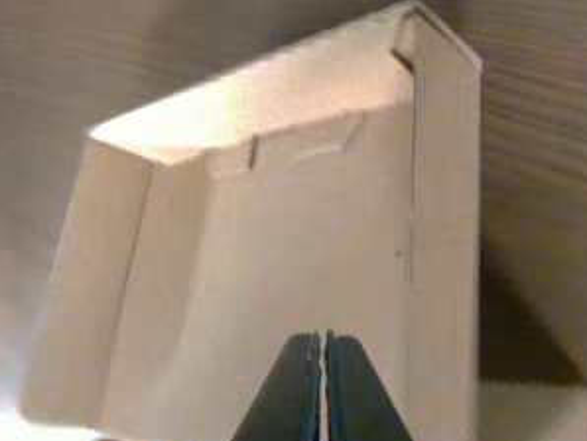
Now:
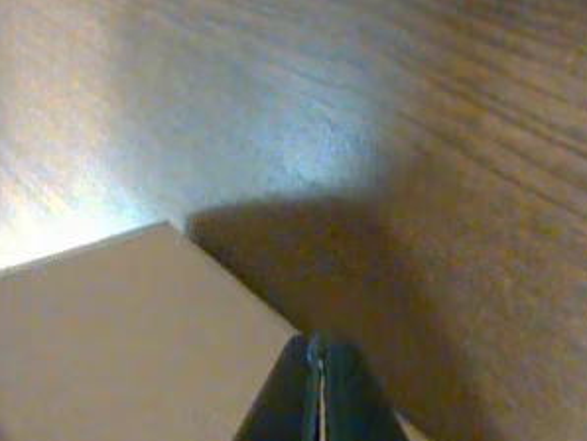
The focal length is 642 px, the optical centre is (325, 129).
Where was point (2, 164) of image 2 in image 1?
[44, 263]
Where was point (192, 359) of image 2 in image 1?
hidden
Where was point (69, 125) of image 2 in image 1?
hidden
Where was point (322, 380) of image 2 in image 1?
on the gripper
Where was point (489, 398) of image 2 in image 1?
out of view
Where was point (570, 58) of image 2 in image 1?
out of view
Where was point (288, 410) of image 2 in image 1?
on the gripper
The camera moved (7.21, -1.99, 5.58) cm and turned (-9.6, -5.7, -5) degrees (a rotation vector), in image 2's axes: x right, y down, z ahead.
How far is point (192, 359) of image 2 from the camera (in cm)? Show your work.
Match in image 1: hidden, so can't triangulate
Depth by eye: about 19.8 cm
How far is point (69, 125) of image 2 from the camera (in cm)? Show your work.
Match in image 1: hidden, so can't triangulate
Depth by eye: about 37.3 cm
